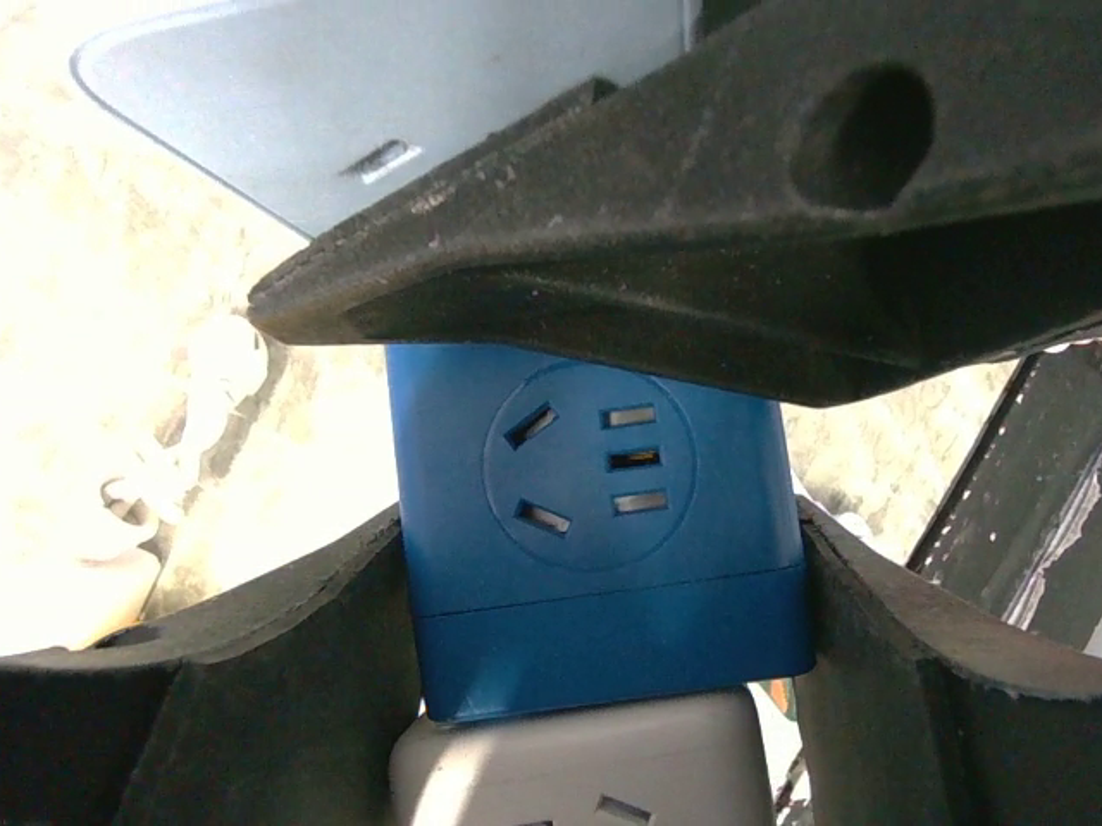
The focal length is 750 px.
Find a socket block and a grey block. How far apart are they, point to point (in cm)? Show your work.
Socket block: at (600, 499), depth ≈ 10.6 cm
Grey block: at (582, 766), depth ≈ 10.3 cm
Difference in the image plane ≈ 3.7 cm
Depth difference = 10.6 − 10.3 = 0.3 cm
Straight-line distance = √(difference in the image plane² + depth difference²) = √(3.7² + 0.3²) = 3.7 cm
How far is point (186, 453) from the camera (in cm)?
28.9
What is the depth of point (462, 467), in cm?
10.7
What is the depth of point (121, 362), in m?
0.326
